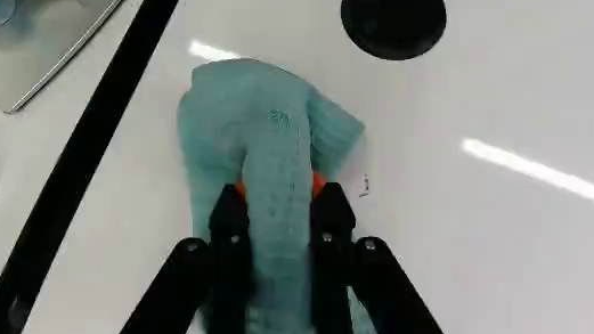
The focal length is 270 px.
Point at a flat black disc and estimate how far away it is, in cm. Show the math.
Position in the image: (392, 15)
Edge pixels: (341, 14), (446, 14)
Size in the image = 446 - 341 = 105 px
Physical size ≈ 9.0 cm
Depth = focal length * physical size / size in the image = 270 * 9.0 / 105 = 23.1 cm
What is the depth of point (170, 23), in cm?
24.0
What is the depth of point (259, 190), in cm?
13.5
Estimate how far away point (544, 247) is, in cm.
18.9
